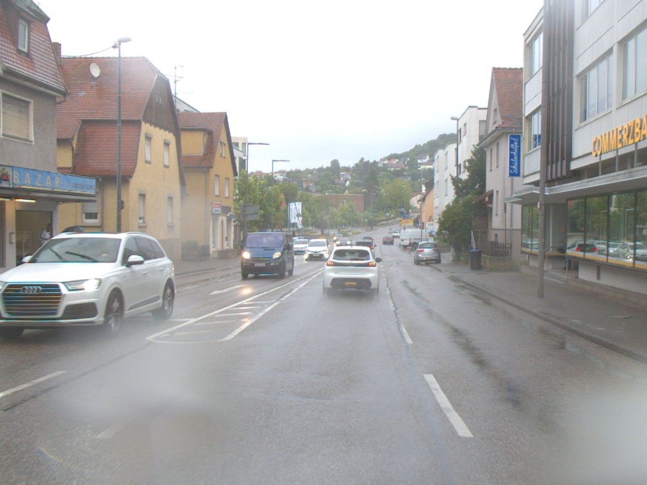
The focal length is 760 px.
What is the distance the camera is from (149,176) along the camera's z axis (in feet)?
133

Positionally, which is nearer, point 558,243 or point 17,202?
point 17,202

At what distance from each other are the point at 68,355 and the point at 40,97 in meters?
18.6

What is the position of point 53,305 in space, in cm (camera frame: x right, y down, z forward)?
(-431, 96, 1228)

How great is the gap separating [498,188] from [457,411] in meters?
41.0

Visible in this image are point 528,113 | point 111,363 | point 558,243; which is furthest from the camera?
point 528,113

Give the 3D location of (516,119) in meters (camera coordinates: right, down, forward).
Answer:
(11.50, -7.01, 44.85)

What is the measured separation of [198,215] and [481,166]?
20656 mm

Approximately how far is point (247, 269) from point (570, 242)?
44.0ft

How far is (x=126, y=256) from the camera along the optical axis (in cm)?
1468

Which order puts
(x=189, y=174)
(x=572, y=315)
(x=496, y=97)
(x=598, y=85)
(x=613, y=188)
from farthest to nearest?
1. (x=189, y=174)
2. (x=496, y=97)
3. (x=598, y=85)
4. (x=613, y=188)
5. (x=572, y=315)

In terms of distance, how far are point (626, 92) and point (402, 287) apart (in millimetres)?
10765

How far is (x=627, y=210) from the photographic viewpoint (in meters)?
21.6

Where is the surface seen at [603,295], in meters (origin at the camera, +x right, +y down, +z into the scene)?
(8.32, 1.51, 22.33)

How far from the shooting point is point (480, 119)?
59.1 meters

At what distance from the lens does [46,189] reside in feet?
83.7

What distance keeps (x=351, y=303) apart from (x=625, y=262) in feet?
24.7

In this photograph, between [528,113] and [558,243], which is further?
[528,113]

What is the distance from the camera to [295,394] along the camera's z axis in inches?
319

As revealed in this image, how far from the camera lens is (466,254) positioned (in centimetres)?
5123

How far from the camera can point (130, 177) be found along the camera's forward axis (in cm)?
3742

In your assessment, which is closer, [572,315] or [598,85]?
[572,315]

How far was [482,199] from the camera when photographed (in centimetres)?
4879
